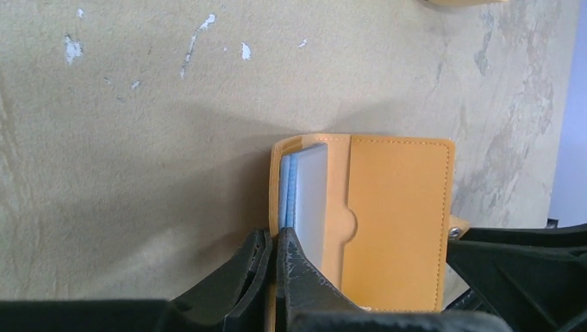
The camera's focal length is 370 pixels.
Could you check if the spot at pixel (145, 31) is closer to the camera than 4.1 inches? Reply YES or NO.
NO
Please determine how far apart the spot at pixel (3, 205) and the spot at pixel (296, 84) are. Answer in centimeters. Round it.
13 centimeters
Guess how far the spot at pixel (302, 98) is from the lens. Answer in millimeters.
198 millimeters
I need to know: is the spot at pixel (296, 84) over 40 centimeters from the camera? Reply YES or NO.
NO
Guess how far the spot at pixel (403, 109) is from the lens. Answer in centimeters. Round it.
27 centimeters
